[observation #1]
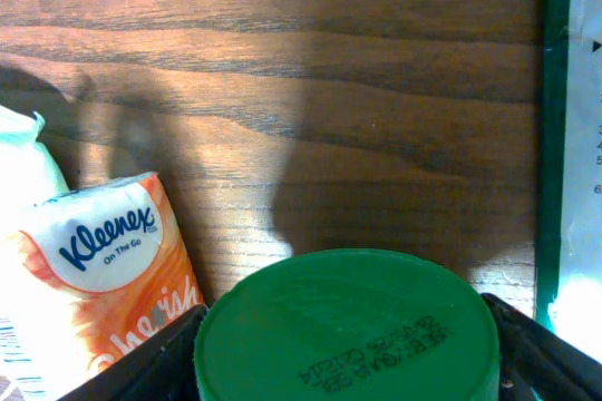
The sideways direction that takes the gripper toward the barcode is left.
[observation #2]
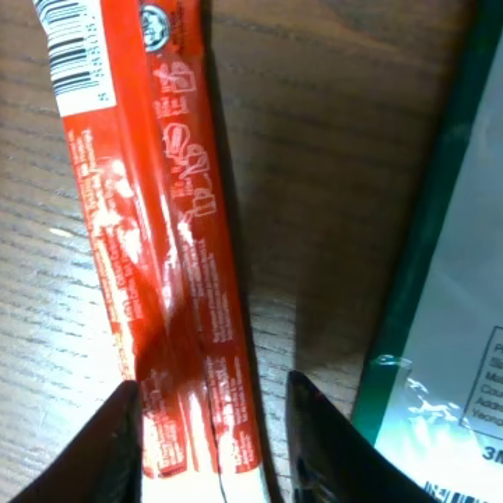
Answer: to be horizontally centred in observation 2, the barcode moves right.
